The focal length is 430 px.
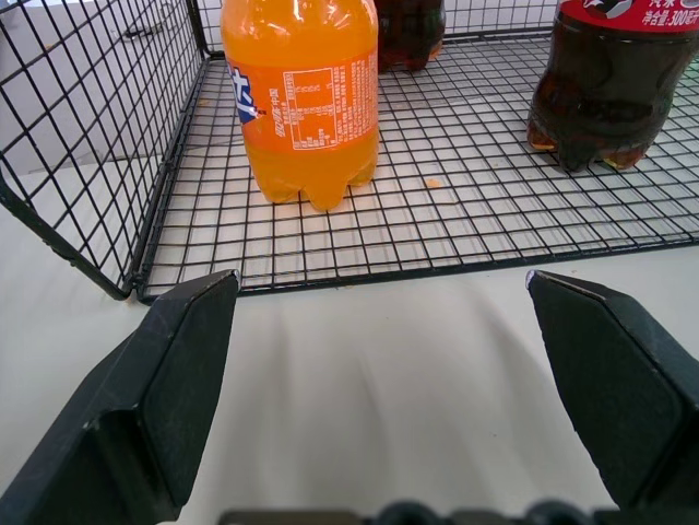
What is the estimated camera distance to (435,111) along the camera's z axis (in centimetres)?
28.6

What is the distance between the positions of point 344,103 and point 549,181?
122 millimetres

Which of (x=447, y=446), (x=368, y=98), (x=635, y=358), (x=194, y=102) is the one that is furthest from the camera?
(x=194, y=102)

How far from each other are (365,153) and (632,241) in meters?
0.129

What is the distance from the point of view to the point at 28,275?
189 millimetres

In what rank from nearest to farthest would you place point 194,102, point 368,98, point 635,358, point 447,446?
point 635,358, point 447,446, point 368,98, point 194,102

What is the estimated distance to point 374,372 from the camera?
15.0 cm

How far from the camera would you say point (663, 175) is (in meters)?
0.232

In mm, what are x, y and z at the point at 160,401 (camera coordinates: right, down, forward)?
(-28, 20, 63)

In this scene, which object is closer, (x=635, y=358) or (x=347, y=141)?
(x=635, y=358)

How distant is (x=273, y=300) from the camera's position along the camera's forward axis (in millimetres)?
176

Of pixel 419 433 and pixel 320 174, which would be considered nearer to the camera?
pixel 419 433

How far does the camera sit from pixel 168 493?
67 millimetres

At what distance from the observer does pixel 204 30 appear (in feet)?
1.049

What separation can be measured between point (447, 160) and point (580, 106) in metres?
0.071

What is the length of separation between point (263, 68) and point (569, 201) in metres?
0.159

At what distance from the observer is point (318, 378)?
0.490 feet

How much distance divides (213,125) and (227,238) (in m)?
0.113

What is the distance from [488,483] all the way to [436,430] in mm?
21

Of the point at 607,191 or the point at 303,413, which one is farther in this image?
the point at 607,191

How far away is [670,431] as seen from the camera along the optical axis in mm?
61

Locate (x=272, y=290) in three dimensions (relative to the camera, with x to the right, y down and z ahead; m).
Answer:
(-0.032, 0.011, 0.180)

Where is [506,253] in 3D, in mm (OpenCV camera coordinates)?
(69, -4, 191)
